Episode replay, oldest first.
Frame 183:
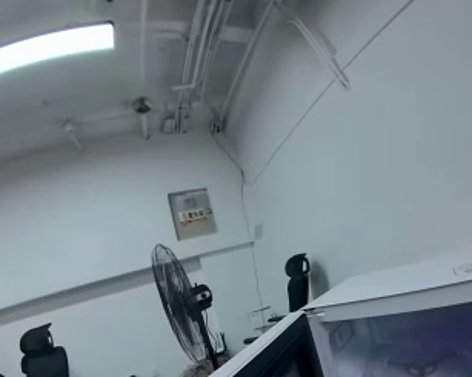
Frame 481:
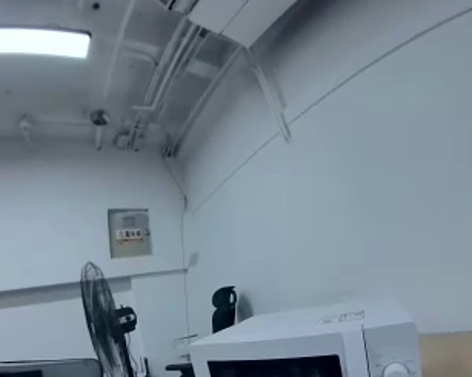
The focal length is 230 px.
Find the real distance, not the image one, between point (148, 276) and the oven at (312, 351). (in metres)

2.65

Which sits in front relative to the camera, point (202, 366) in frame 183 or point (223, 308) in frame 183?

point (202, 366) in frame 183

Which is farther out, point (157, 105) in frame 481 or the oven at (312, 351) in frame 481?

point (157, 105) in frame 481

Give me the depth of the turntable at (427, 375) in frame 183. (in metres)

0.26

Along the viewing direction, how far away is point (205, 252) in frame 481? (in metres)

2.58

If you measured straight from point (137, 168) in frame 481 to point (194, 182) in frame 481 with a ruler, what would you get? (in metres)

0.79

